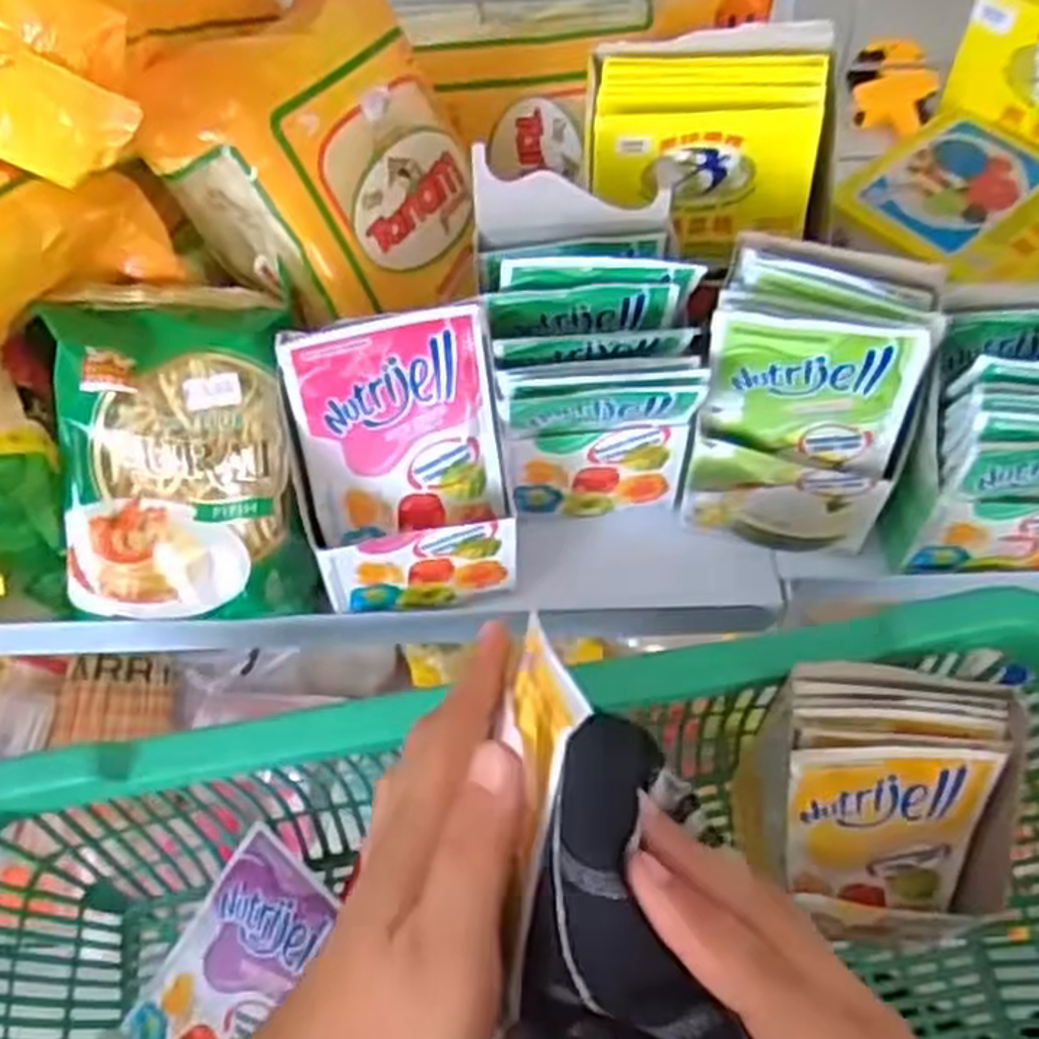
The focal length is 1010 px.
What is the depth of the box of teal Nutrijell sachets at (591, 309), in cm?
43.5
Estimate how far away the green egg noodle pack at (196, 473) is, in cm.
41.8
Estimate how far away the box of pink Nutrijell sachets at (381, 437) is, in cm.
41.1
